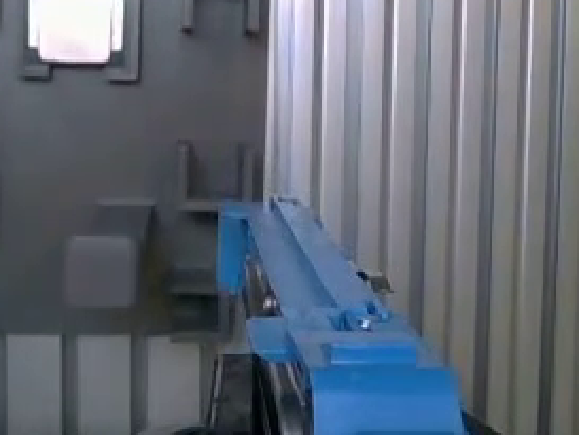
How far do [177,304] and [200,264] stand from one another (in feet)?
0.082

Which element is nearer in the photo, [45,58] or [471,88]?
[45,58]

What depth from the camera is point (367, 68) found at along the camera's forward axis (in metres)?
0.473

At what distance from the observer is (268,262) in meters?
0.197

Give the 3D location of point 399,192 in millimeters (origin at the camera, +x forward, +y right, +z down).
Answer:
(482, 62, -15)

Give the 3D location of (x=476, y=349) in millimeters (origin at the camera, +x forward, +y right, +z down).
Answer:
(498, 107, 75)

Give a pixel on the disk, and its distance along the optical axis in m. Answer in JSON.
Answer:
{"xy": [310, 310], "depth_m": 0.169}

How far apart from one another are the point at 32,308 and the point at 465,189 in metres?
0.250

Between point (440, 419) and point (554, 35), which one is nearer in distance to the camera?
point (440, 419)

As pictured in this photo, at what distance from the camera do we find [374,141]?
0.477 m

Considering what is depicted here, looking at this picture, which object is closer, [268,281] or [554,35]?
[268,281]

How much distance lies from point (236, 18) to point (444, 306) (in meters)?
0.201

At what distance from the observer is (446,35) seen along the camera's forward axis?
478mm

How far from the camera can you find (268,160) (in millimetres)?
470

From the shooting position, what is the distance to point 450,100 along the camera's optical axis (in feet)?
1.580

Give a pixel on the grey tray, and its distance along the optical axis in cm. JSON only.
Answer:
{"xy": [24, 213], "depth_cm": 44.7}

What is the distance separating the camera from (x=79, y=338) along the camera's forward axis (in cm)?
46.4

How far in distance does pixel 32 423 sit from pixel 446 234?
25.3 centimetres

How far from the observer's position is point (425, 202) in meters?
0.485
